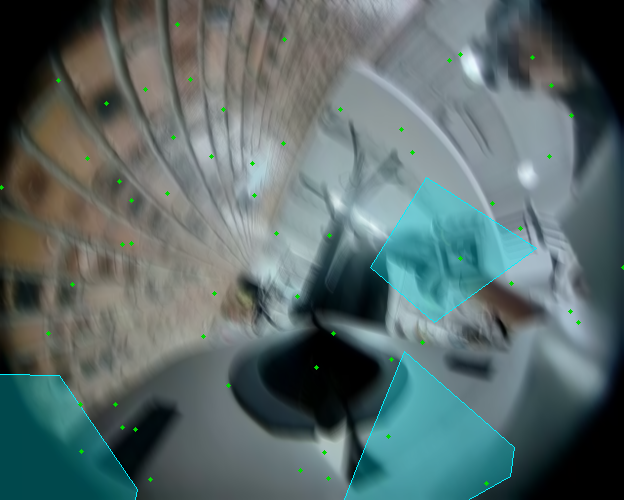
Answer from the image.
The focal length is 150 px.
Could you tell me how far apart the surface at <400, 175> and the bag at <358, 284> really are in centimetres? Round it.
193 centimeters
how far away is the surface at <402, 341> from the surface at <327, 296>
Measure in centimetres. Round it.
roughly 25 centimeters
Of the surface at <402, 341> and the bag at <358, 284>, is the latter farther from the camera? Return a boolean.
True
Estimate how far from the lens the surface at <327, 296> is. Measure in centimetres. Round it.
It's roughly 32 centimeters from the lens.
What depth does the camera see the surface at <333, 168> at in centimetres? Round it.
189 centimeters.
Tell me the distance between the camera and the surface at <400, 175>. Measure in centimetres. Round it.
About 158 centimeters from the camera.
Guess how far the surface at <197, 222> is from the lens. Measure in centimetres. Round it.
The surface at <197, 222> sits about 39 centimeters away.
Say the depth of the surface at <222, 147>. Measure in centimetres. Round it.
Somewhere near 30 centimeters.
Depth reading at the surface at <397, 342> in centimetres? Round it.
7 centimeters, roughly.
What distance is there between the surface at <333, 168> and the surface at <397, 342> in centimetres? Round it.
Approximately 218 centimeters.
